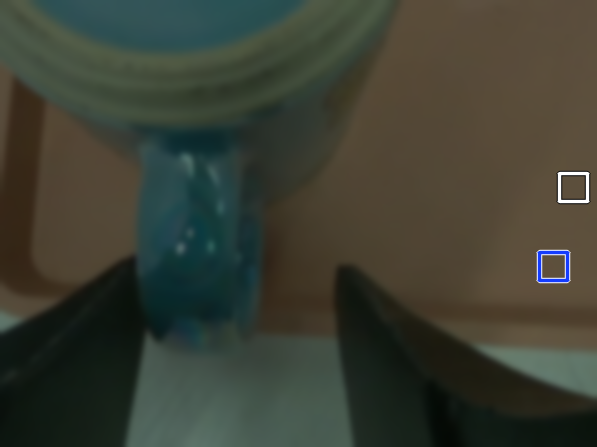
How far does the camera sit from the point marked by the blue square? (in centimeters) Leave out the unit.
20.9
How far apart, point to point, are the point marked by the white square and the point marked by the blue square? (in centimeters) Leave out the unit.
2.8
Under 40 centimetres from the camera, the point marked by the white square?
Yep
